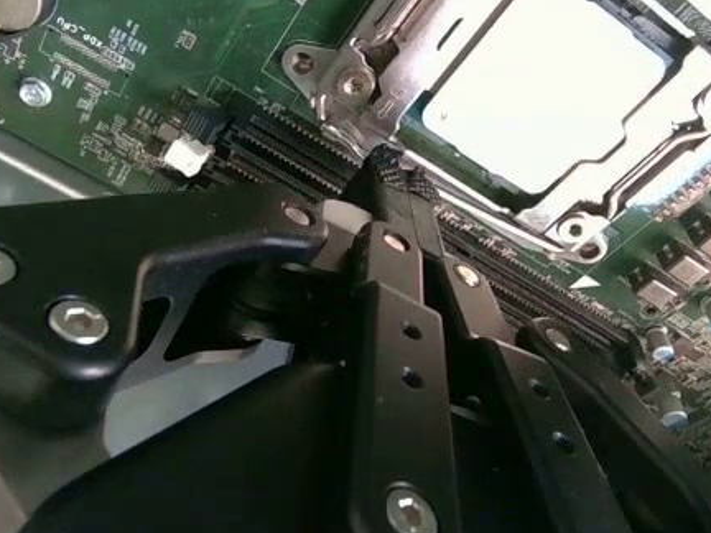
[request] Estimate depth: the green motherboard at (x=152, y=23).
[A] 47.7 cm [B] 26.6 cm [C] 14.9 cm [D] 8.3 cm
[reply] C
[request] Depth of pixel (x=379, y=352) from the viewer?
[A] 18.6 cm [B] 8.5 cm
[reply] B
[request] Tell me the distance from the viewpoint to pixel (x=257, y=25).
[A] 6.8 cm [B] 31.9 cm [C] 3.2 cm [D] 14.7 cm
[reply] D
[request] From where the camera stands, is pixel (x=120, y=361) or pixel (x=362, y=33) closer?
[A] pixel (x=120, y=361) [B] pixel (x=362, y=33)
[reply] A
